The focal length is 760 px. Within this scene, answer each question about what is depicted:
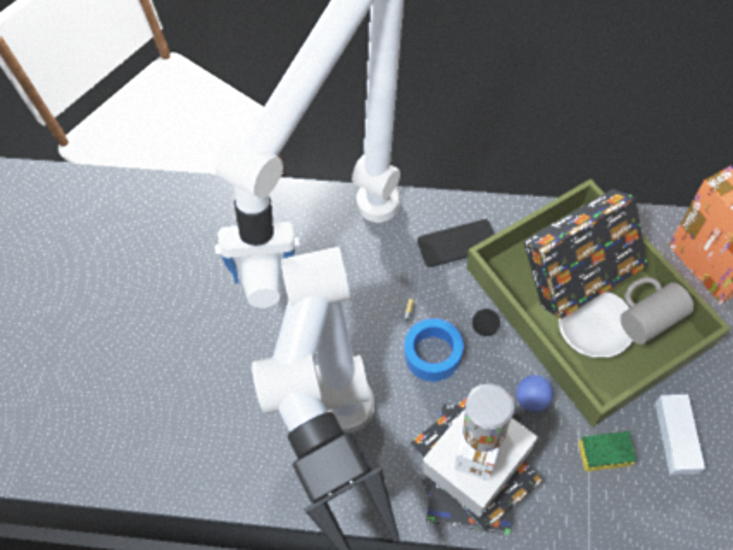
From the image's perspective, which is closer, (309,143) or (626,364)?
(626,364)

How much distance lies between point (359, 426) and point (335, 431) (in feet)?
1.052

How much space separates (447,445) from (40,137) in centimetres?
207.2

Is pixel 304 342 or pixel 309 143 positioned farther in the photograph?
pixel 309 143

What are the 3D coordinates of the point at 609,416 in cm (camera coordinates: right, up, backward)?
(44.6, -25.9, -136.4)

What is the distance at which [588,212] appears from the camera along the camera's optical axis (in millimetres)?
1380

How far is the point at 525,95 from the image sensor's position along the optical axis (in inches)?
104.40

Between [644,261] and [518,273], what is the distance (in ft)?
0.791

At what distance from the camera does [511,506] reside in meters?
1.250

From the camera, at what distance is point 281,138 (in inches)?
43.59

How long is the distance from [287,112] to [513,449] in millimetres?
635

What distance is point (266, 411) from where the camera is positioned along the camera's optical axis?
107.9 centimetres

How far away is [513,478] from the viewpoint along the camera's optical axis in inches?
50.11

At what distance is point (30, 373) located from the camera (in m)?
1.482

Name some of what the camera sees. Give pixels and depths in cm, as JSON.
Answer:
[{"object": "bowl", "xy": [597, 326], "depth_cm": 144.6}, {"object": "phone", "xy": [452, 242], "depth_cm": 155.8}, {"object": "mug", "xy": [654, 311], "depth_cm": 134.5}, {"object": "ball", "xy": [535, 393], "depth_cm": 132.8}]

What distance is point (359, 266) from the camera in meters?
1.553

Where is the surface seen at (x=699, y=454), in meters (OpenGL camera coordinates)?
(0.578, -0.311, -1.282)
